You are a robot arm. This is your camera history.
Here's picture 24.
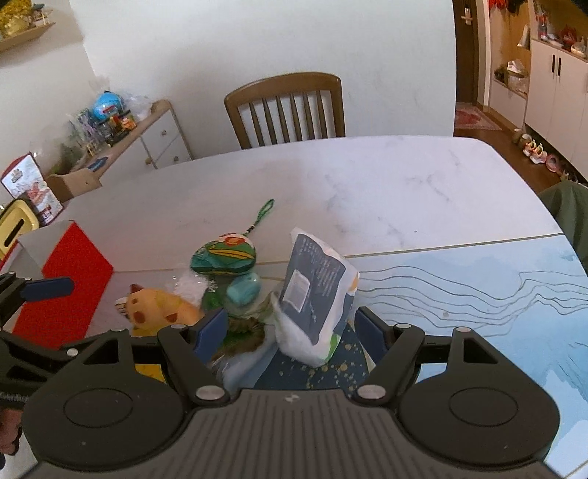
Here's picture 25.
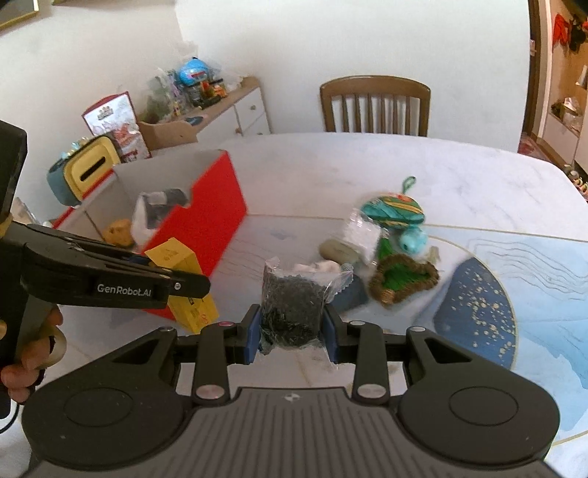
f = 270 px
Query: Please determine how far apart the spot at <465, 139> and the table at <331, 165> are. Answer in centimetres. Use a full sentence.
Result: A string stretched from the spot at <465, 139> to the table at <331, 165> would measure 100 cm.
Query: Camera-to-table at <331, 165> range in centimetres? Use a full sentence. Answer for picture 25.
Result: The camera's distance to the table at <331, 165> comes out to 48 cm.
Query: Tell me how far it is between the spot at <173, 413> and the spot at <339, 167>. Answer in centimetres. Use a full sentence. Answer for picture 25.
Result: As the crow flies, the spot at <173, 413> to the spot at <339, 167> is 48 cm.
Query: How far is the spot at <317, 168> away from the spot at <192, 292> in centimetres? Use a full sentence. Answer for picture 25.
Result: The direct distance between the spot at <317, 168> and the spot at <192, 292> works out to 36 cm.
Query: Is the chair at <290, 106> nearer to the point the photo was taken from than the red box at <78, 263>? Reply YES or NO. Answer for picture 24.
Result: NO.
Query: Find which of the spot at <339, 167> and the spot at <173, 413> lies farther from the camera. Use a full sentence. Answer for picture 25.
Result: In terms of distance to the camera, between the spot at <339, 167> and the spot at <173, 413> the larger belongs to the spot at <339, 167>.
